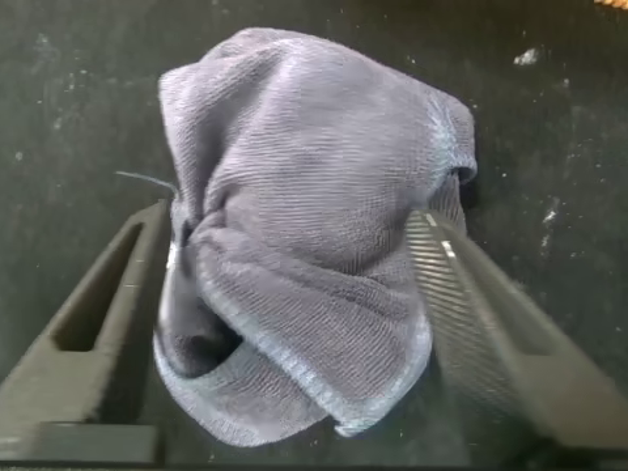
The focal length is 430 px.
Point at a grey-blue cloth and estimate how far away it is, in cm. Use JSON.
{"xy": [321, 144], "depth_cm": 12.0}
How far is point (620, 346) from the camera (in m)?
0.135
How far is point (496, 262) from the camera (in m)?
0.151
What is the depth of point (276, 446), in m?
0.188
